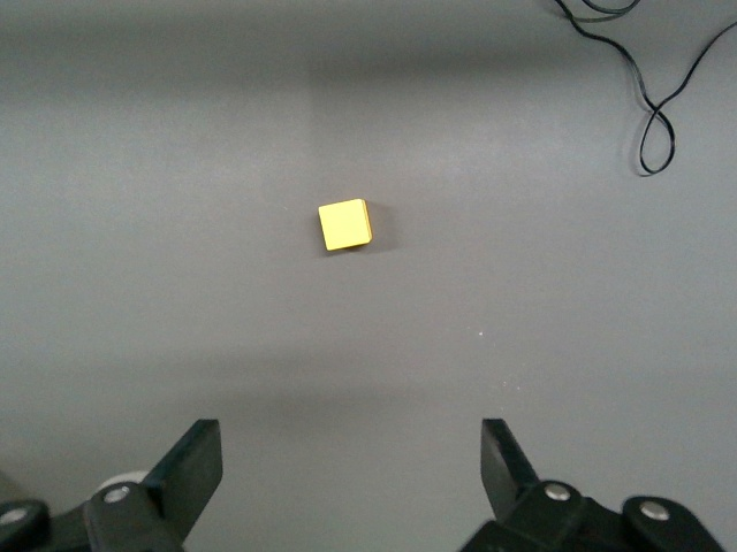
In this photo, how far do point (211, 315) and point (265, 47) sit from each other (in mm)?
339

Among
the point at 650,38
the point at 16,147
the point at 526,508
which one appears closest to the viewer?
the point at 526,508

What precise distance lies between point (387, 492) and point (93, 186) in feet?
1.817

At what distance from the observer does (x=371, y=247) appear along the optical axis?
1.820 ft

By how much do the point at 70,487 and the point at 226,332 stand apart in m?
0.323

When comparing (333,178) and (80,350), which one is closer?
(333,178)

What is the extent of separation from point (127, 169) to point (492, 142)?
0.454 meters

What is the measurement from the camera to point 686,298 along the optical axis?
21.36 inches

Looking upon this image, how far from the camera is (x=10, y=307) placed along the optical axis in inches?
23.21

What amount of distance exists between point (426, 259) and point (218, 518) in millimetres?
459

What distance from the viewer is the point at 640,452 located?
1.874ft

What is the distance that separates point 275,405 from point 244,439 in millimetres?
67

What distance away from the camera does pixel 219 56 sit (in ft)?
1.756

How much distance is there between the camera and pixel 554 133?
0.526 meters

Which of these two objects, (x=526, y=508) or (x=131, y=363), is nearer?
(x=526, y=508)

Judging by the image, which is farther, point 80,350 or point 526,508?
point 80,350

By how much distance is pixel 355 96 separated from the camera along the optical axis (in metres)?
0.533

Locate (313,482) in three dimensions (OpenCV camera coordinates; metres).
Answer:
(-0.078, 0.277, 0.600)

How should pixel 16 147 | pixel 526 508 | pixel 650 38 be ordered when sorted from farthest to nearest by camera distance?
pixel 16 147 → pixel 650 38 → pixel 526 508

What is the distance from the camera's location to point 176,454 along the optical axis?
0.413 feet

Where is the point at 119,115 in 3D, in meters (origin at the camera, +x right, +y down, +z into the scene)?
(-0.314, -0.202, 0.550)

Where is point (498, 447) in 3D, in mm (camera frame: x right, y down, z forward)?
(36, 49, 127)

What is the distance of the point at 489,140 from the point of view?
53.1cm
